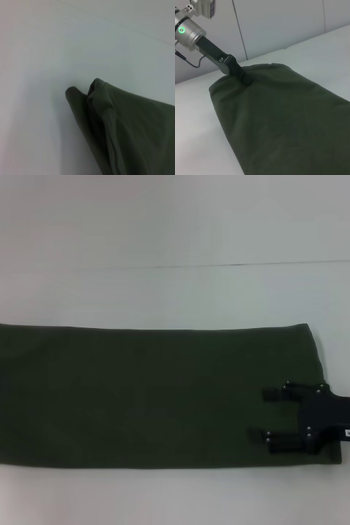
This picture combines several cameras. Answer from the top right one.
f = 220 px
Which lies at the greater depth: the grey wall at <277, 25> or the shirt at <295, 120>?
the grey wall
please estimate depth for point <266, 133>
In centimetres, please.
39.1 centimetres
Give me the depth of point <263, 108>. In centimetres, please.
46.2 centimetres
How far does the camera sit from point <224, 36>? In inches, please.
32.5 inches
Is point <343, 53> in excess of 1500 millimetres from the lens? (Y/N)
N
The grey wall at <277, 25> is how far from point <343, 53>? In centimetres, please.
31.0 centimetres
